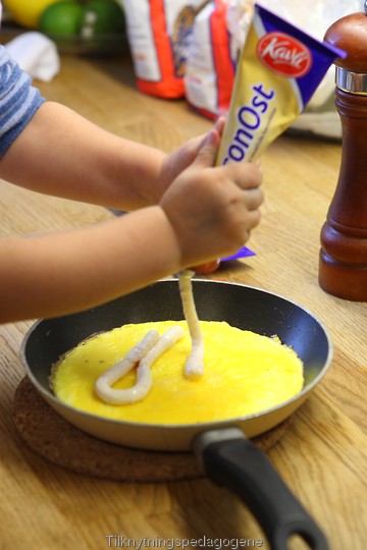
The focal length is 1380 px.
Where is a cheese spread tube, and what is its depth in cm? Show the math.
Location: (270, 84)
Edge pixels: (233, 161), (299, 29)
Size in the image = sqrt((299 - 233)**2 + (161 - 29)**2) = 148 px
Real size ~ 9.0 cm
Depth = focal length * real size / size in the image = 1380 * 9.0 / 148 = 83.9 cm
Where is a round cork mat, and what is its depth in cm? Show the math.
Location: (99, 450)
Edge pixels: (15, 426), (268, 448)
Size in the image = sqrt((268 - 15)**2 + (448 - 426)**2) = 254 px
Real size ~ 16.4 cm
Depth = focal length * real size / size in the image = 1380 * 16.4 / 254 = 89.1 cm
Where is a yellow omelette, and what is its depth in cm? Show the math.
Location: (175, 394)
Edge pixels: (51, 378), (302, 374)
Size in the image = sqrt((302 - 51)**2 + (378 - 374)**2) = 251 px
Real size ~ 17.2 cm
Depth = focal length * real size / size in the image = 1380 * 17.2 / 251 = 94.6 cm
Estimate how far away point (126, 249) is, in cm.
86.5
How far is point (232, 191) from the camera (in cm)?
86.1
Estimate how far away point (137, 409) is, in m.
0.909
